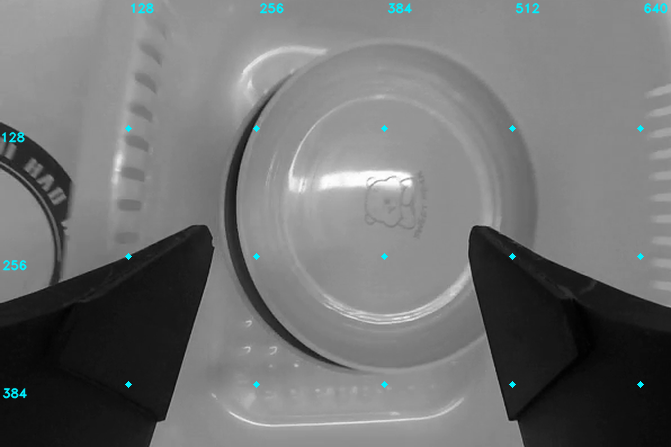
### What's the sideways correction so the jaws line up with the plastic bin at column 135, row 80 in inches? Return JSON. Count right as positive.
{"right_in": -3.2}

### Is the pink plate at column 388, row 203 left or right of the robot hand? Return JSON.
{"estimate": "right"}

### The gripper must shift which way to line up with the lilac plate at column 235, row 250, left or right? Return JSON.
{"estimate": "left"}

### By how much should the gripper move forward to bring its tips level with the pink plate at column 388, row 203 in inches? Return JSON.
{"estimate_in": 3.3}

